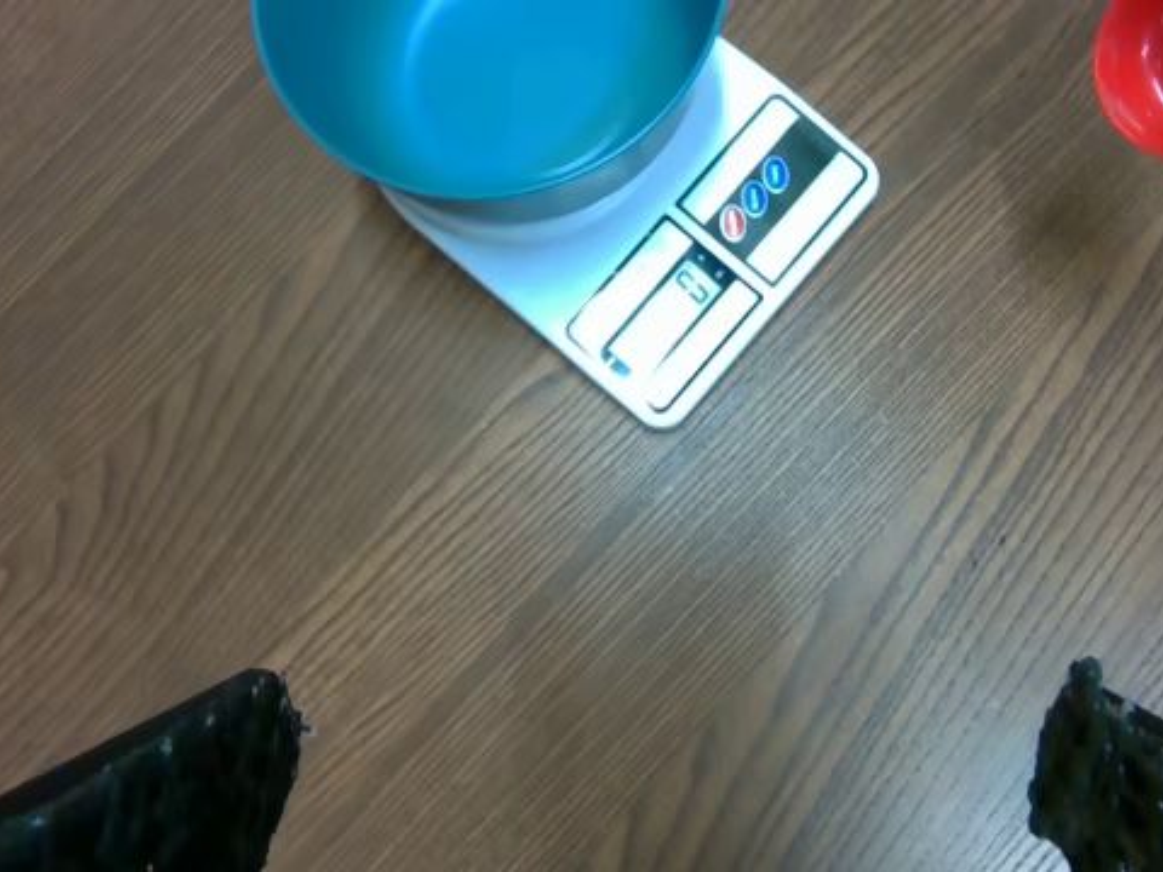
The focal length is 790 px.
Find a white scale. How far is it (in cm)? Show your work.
Position in the image: (645, 279)
Endpoints: (524, 318), (747, 59)
Span in pixels = √((747 − 524)² + (318 − 59)²) = 342 px
Physical span ≈ 15.1 cm
Distance = focal length × physical span ÷ span in pixels = 790 × 15.1 ÷ 342 = 34.9 cm
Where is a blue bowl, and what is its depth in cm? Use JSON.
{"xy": [473, 98], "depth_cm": 33.5}
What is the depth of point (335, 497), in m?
0.352
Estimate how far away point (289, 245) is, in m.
0.369
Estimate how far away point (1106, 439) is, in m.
0.338
